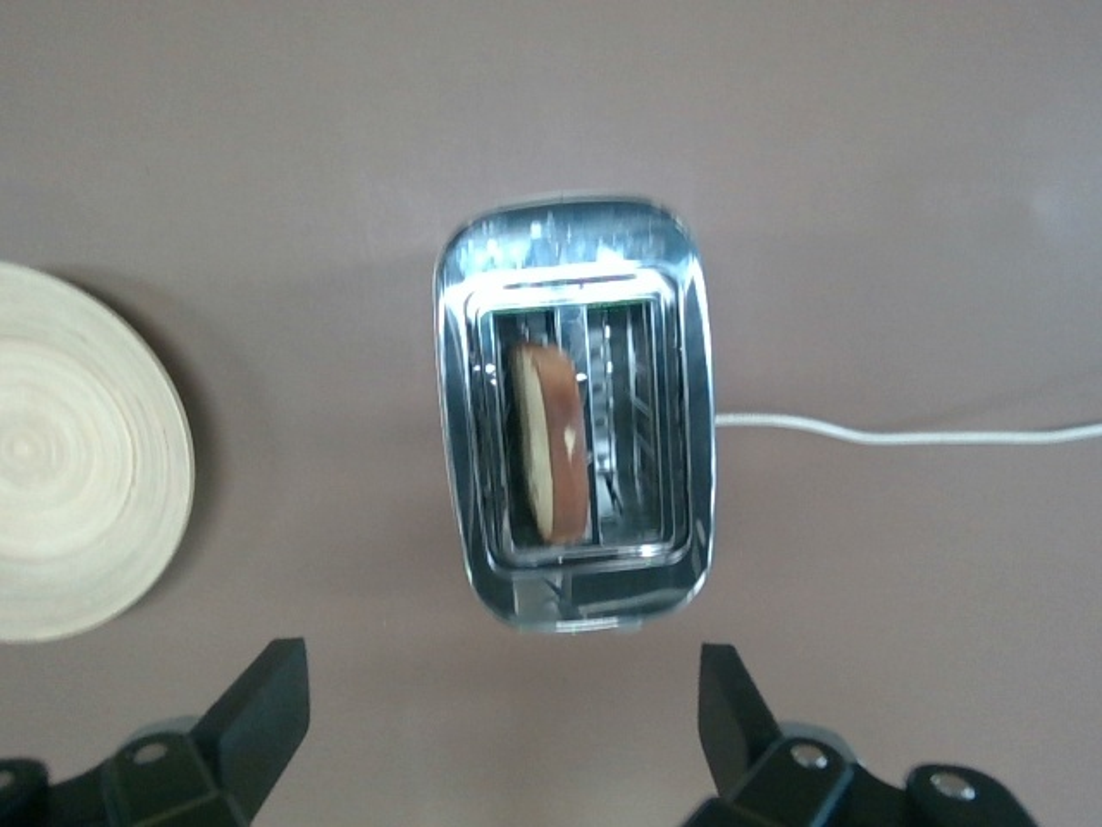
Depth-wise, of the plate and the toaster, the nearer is the toaster.
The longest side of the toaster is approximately 9.8 in.
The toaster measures 6.1 in across.
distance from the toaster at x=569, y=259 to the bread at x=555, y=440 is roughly 4.1 in
